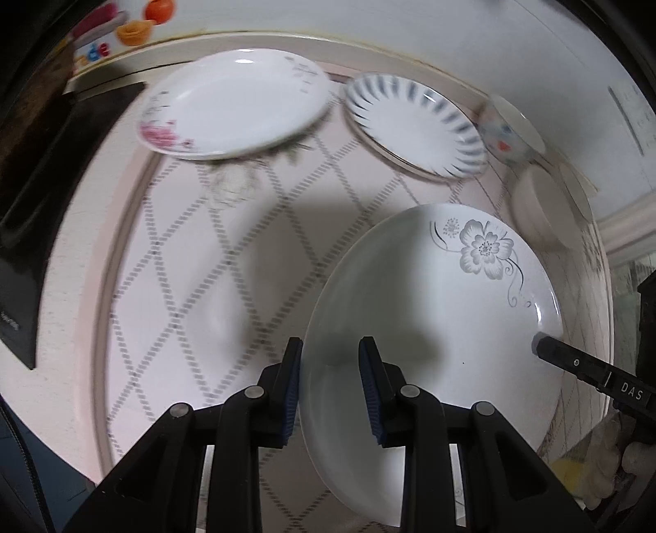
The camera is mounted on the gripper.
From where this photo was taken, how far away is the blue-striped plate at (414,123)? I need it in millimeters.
About 247 mm from the camera.
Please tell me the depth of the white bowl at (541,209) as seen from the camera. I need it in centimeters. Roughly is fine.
19 cm from the camera.
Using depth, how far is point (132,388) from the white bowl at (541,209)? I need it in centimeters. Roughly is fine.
Roughly 41 cm in a straight line.
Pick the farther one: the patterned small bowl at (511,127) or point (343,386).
The patterned small bowl at (511,127), I'd say.
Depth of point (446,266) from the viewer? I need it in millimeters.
Around 150 mm.
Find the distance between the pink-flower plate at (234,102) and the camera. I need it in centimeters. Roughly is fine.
Looks like 20 cm.
